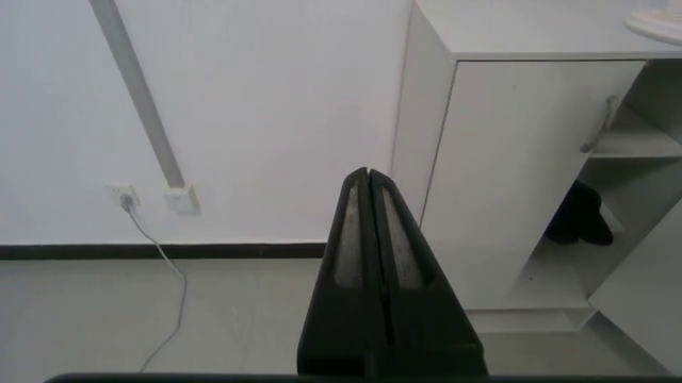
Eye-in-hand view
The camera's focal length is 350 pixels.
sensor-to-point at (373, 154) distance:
0.764m
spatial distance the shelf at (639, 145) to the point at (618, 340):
0.552m
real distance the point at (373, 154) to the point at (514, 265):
0.351m
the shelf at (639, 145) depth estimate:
0.550m
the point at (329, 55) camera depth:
0.619m
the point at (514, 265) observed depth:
0.647m
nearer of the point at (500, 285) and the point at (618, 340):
the point at (500, 285)
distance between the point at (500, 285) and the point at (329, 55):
0.549m
